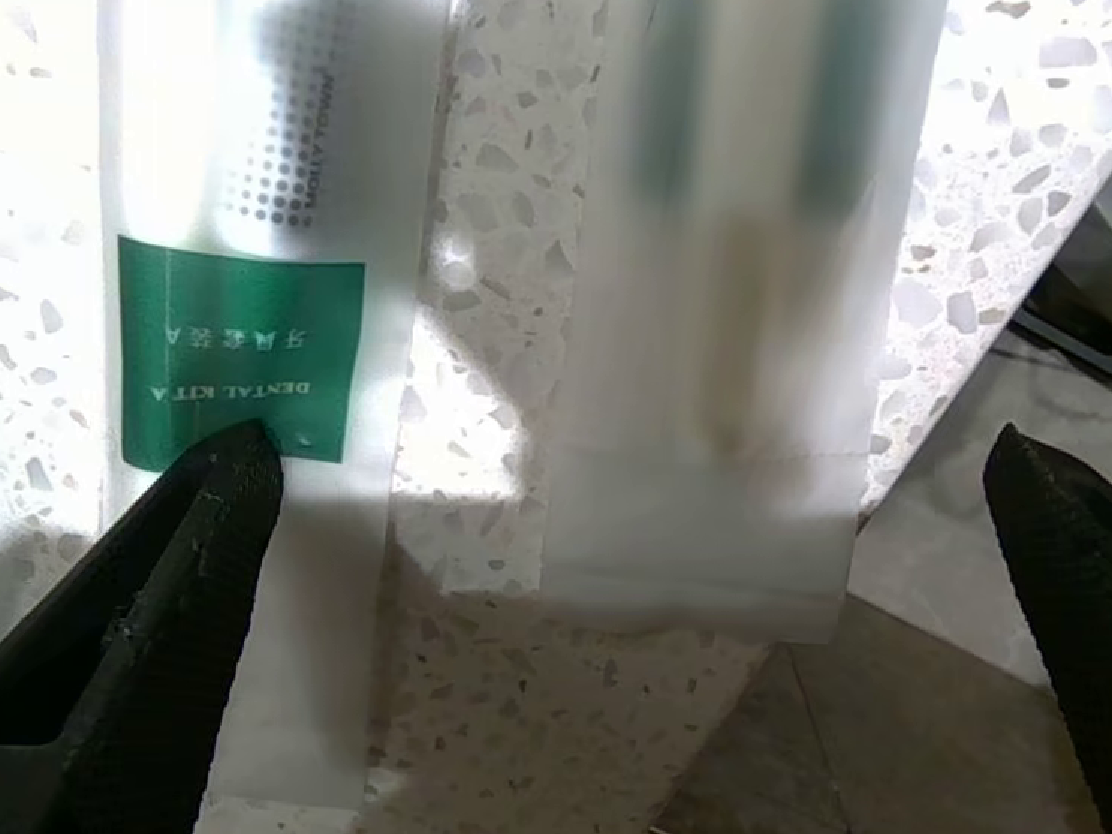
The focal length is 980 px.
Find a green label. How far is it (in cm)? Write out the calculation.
Location: (238, 324)
Opposite edges: (123, 354), (355, 354)
Span in the image = 355 − 123 = 232 px
Real span ≈ 2.7 cm
Depth = focal length × real span ÷ span in the image = 980 × 2.7 ÷ 232 = 11.4 cm
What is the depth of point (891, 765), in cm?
80.1
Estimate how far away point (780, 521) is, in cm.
13.1
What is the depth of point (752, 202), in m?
0.115
